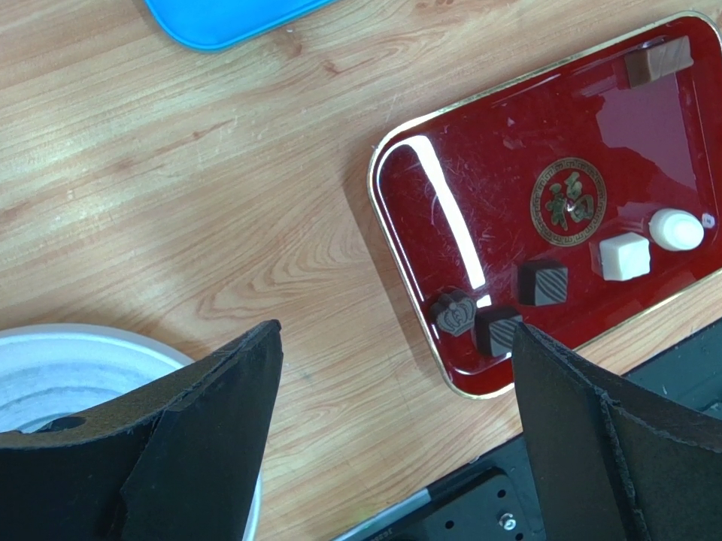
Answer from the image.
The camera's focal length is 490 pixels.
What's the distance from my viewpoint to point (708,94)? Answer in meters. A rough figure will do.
I'd estimate 0.29 meters.
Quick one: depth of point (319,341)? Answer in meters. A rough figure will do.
About 0.28 meters from the camera.
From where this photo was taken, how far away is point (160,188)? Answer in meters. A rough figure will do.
Close to 0.25 meters.
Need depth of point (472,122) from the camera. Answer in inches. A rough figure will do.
Close to 11 inches.
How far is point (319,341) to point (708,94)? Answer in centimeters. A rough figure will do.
It's about 29 centimeters.
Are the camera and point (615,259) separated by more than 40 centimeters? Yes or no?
No
